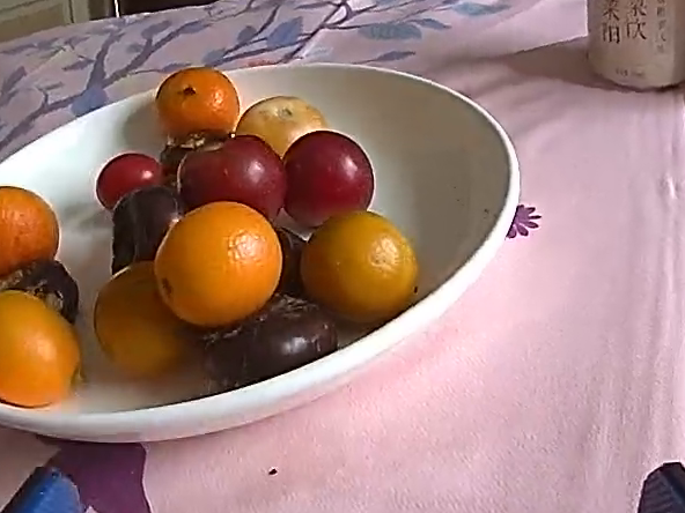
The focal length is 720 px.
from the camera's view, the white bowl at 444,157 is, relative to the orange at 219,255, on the right.
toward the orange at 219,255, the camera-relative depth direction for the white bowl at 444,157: closer
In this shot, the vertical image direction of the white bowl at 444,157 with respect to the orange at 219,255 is up.
